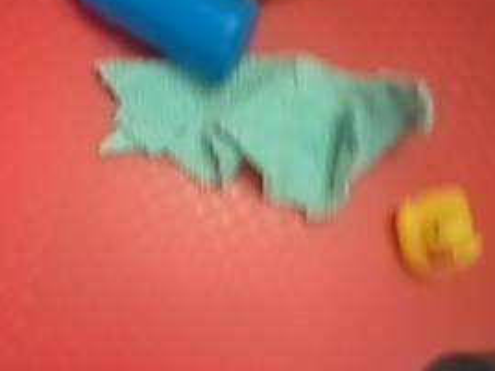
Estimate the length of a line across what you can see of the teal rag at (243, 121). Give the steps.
True size ≈ 11.4 cm
Edge pixels: (113, 93), (383, 153)
Size in the image = √((383 - 113)² + (153 - 93)²) = 277 px
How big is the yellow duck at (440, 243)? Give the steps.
True size ≈ 3.4 cm
Edge pixels: (424, 194), (450, 271)
Size in the image = √((450 - 424)² + (271 - 194)²) = 81 px
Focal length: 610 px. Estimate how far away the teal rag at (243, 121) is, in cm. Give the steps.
Distance = focal length · true size / size in the image = 610 · 11.4 / 277 = 25.1 cm
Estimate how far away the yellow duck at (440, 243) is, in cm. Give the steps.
Distance = focal length · true size / size in the image = 610 · 3.4 / 81 = 25.6 cm
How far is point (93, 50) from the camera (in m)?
0.26
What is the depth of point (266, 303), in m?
0.25
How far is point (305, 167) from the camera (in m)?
0.25
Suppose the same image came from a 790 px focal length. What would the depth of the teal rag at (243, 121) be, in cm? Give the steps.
Distance = focal length · true size / size in the image = 790 · 11.4 / 277 = 32.5 cm
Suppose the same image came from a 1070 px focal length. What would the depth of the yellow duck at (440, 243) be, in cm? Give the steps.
Distance = focal length · true size / size in the image = 1070 · 3.4 / 81 = 44.9 cm
